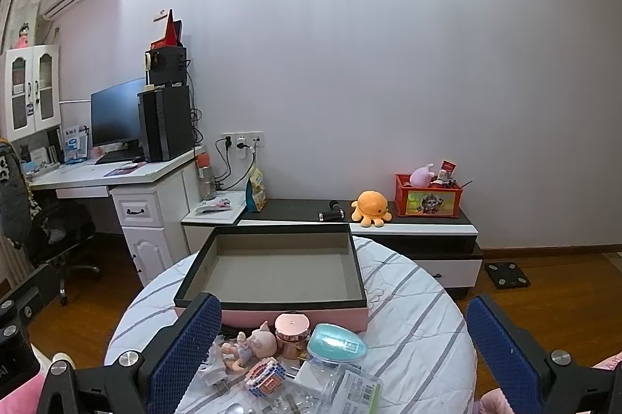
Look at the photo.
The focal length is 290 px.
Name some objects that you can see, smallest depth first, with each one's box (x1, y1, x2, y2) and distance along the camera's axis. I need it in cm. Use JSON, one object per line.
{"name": "pink lidded jar", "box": [275, 312, 310, 360], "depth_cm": 33.9}
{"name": "large open box", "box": [175, 224, 368, 332], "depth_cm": 51.5}
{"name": "black computer tower", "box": [138, 86, 194, 162], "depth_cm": 120.4}
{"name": "black computer monitor", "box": [91, 77, 146, 162], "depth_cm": 131.6}
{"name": "orange octopus plush", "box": [352, 191, 392, 227], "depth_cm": 136.4}
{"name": "red toy box", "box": [395, 174, 463, 218], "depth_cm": 143.6}
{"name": "black bathroom scale", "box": [485, 262, 531, 289], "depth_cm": 161.1}

